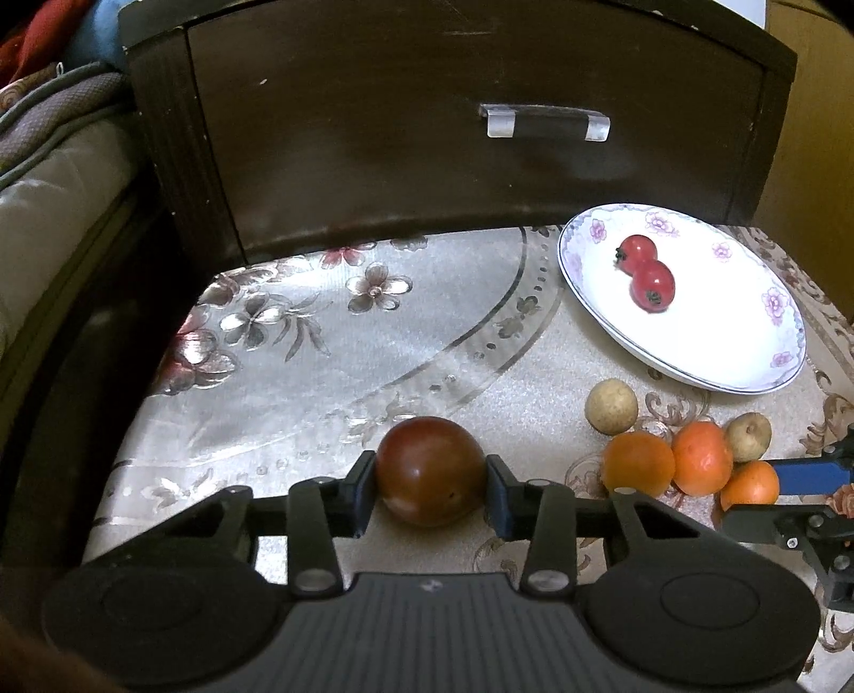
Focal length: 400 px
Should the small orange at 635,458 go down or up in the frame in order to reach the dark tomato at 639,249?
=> up
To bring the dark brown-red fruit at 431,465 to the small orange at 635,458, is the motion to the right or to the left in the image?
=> right
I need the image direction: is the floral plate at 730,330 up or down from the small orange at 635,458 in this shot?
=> up
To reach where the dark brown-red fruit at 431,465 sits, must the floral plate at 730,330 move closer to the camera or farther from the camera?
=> closer
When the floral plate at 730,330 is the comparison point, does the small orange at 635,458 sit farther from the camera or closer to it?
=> closer
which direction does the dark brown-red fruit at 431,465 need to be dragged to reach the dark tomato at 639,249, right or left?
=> right
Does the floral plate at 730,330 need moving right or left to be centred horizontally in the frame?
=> left
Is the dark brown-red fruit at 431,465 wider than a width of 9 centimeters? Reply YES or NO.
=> NO
